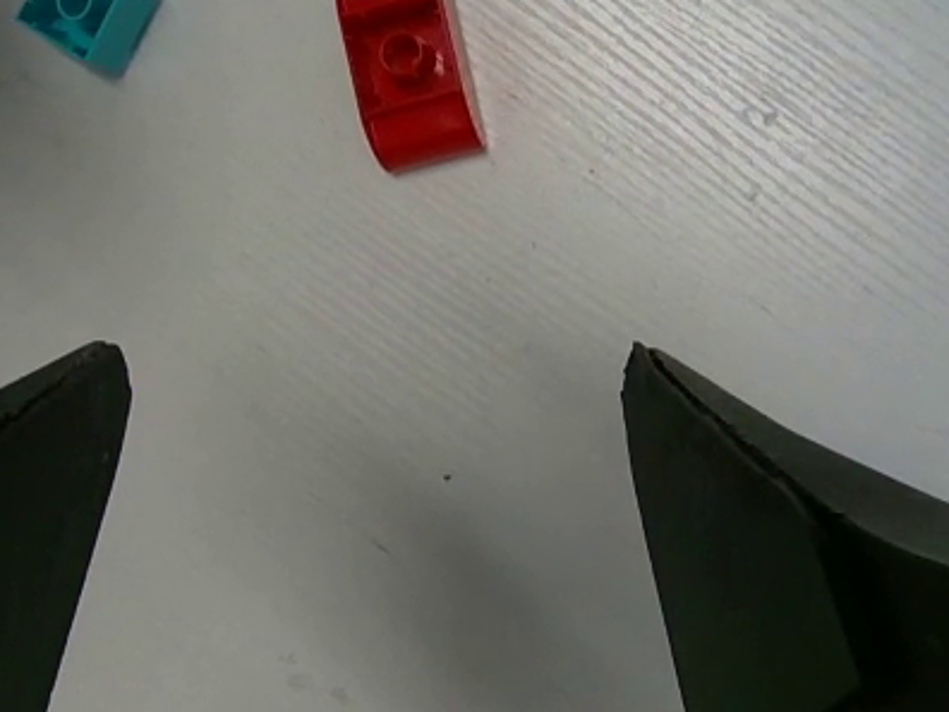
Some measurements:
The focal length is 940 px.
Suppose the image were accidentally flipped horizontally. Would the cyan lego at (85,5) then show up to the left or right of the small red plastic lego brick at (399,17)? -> right
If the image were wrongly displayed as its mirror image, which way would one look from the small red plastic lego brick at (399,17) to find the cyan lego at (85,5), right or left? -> right
